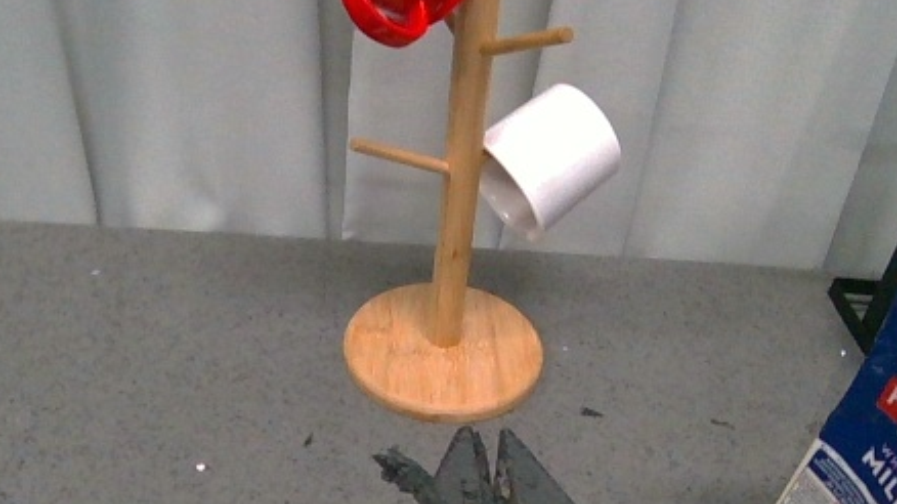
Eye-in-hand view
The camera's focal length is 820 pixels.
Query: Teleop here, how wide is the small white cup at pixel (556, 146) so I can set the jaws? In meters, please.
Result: I'd estimate 0.088 m.
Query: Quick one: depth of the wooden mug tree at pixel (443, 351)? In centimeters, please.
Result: About 53.2 cm.
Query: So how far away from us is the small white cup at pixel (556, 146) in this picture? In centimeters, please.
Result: Roughly 45.6 cm.
